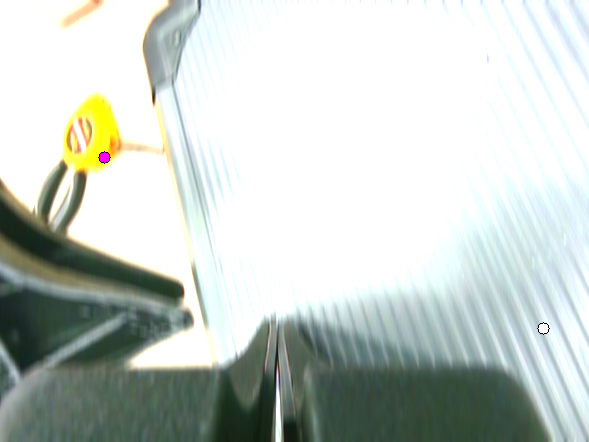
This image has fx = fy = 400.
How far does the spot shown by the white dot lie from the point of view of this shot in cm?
Approximately 11.6 cm

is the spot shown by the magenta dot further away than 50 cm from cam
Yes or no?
No

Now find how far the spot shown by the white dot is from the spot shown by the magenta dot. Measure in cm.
Approximately 34.9 cm

